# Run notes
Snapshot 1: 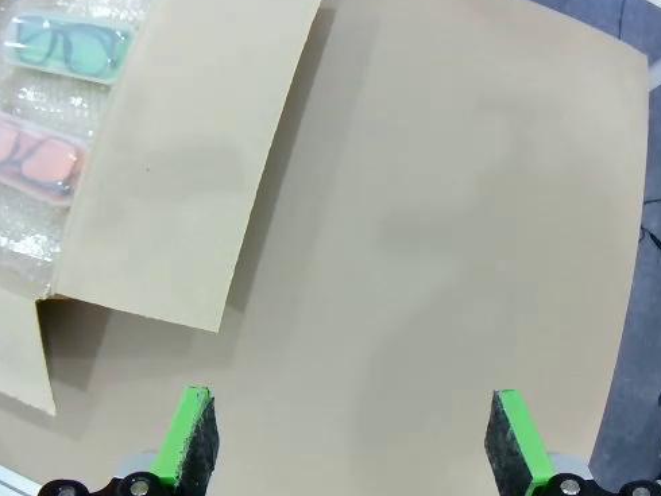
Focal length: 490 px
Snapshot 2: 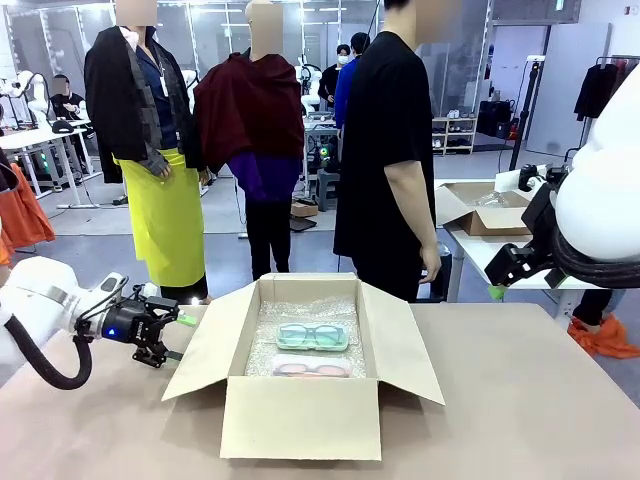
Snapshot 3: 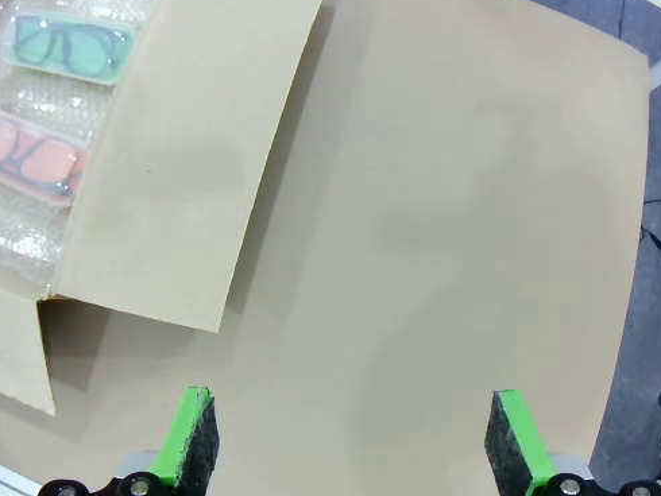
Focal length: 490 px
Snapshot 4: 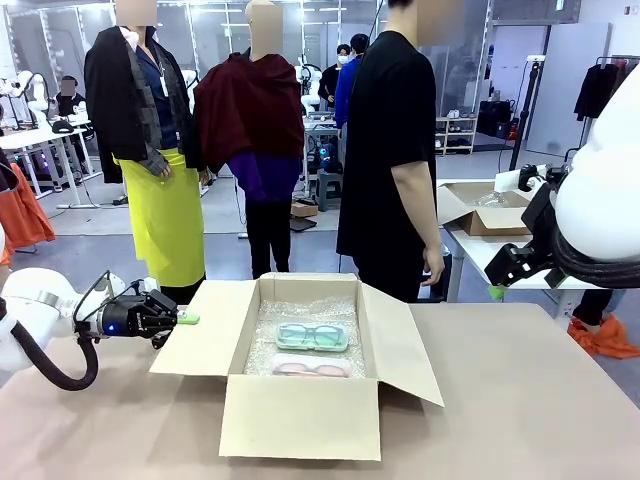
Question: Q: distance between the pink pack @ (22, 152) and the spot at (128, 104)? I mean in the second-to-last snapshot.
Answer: 17.6 centimetres

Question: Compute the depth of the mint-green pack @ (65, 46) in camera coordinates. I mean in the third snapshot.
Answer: 39.5 centimetres

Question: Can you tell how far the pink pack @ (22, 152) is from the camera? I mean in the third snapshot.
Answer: 40.7 centimetres

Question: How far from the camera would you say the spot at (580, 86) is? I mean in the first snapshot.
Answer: 43.6 centimetres

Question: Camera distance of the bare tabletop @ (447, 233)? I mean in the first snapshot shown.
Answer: 41.8 centimetres

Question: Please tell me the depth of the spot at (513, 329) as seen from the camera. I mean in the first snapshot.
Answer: 41.1 centimetres

